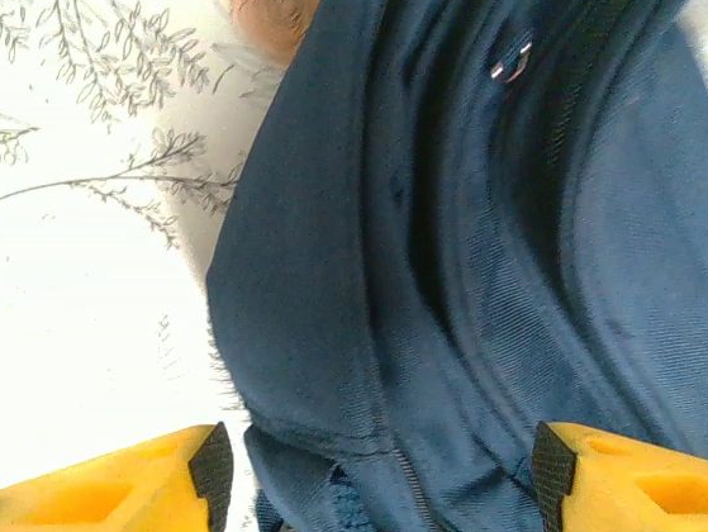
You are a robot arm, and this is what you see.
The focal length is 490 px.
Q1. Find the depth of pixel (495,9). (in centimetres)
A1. 11.4 centimetres

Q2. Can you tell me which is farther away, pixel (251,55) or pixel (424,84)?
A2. pixel (251,55)

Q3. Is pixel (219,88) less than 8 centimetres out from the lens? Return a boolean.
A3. false

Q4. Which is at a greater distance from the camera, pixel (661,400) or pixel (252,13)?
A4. pixel (252,13)

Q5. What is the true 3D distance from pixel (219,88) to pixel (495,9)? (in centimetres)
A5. 9.3 centimetres

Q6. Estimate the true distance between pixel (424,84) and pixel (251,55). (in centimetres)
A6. 7.5 centimetres

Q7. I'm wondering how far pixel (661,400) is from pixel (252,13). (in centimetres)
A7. 17.6 centimetres

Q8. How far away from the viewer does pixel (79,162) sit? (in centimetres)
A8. 14.7 centimetres

